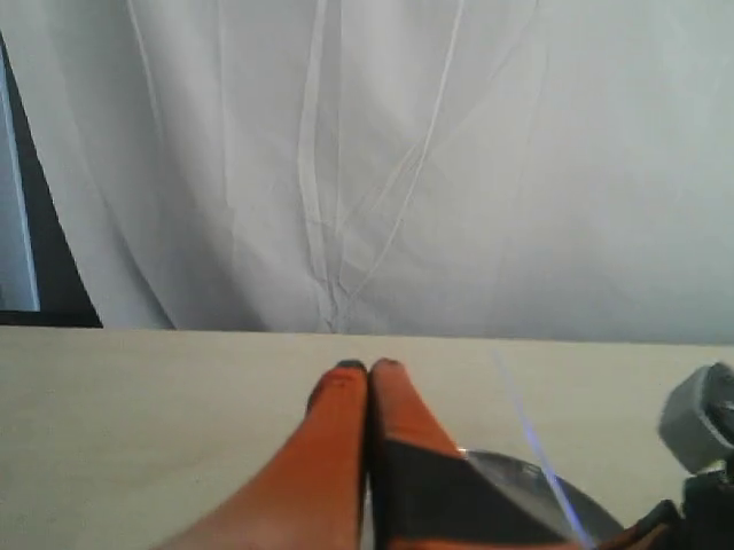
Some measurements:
<question>Give the depth of point (376, 128) relative to the camera.</question>
<answer>Roughly 786 millimeters.</answer>
<question>Say the depth of point (526, 157).</question>
<answer>Roughly 815 millimeters.</answer>
<question>What distance separates point (358, 32) from the camera?</question>
<answer>Roughly 724 millimeters.</answer>
<question>How far back from the lens is point (213, 212)?</question>
<answer>Roughly 811 millimeters.</answer>
